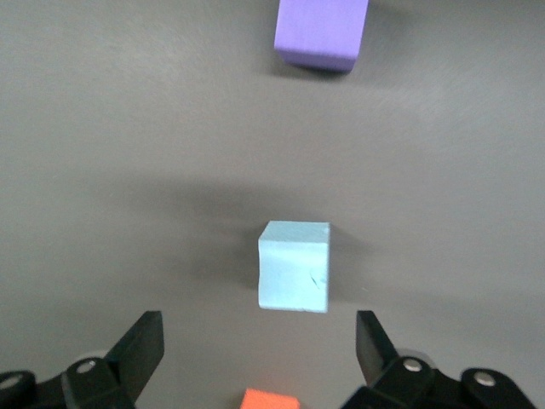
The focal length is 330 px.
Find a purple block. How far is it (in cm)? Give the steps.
Pixel: (318, 31)
Endpoints: (277, 26), (361, 36)
Apparent size = sqrt((361 - 277)^2 + (36 - 26)^2) = 85 px
Actual size: about 5.9 cm
Distance from the camera = focal length * actual size / apparent size = 330 * 5.9 / 85 = 22.9 cm
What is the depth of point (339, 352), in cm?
34.9
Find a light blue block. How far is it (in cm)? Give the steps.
Pixel: (294, 247)
Endpoints: (260, 265), (328, 267)
Apparent size = sqrt((328 - 260)^2 + (267 - 265)^2) = 68 px
Actual size: about 5.4 cm
Distance from the camera = focal length * actual size / apparent size = 330 * 5.4 / 68 = 26.2 cm
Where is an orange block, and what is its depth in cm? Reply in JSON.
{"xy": [254, 396], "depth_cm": 36.7}
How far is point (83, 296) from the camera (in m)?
0.386
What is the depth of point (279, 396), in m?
0.370
